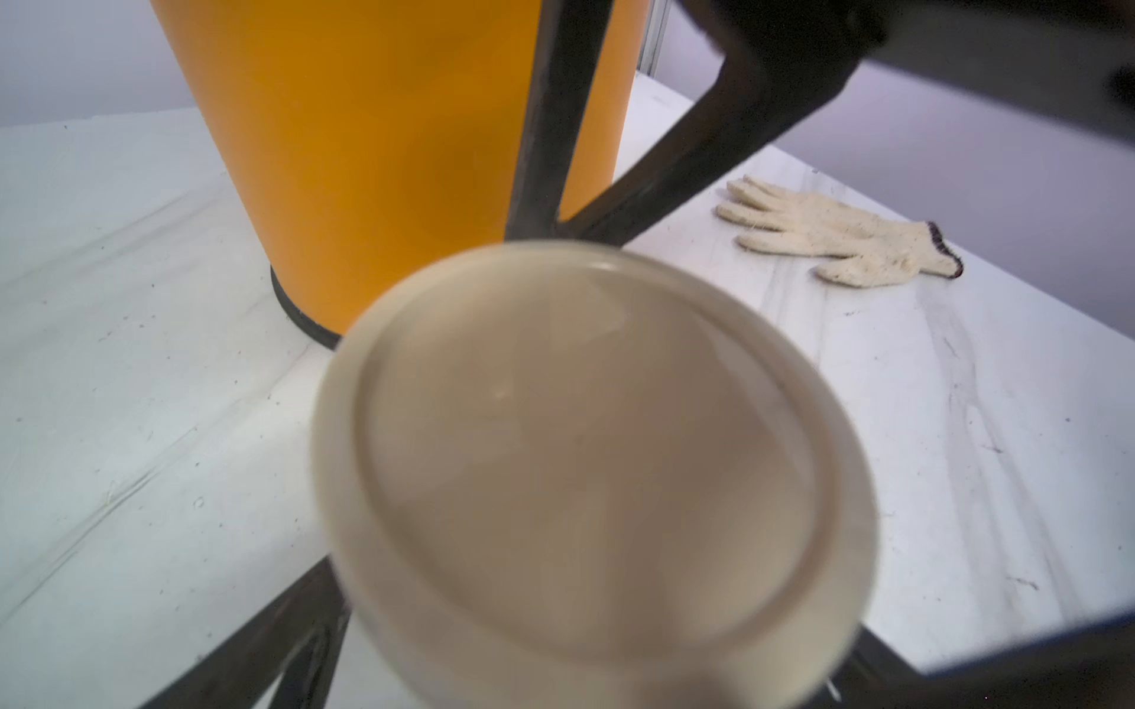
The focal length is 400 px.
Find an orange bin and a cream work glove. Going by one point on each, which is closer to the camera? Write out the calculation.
Orange bin: pixel (360, 101), depth ≈ 14.0 cm
Cream work glove: pixel (810, 225), depth ≈ 38.6 cm
Compare the depths: 14.0 < 38.6
Closer to the camera: orange bin
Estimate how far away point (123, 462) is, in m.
0.182
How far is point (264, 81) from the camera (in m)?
0.138
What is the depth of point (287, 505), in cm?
17.9
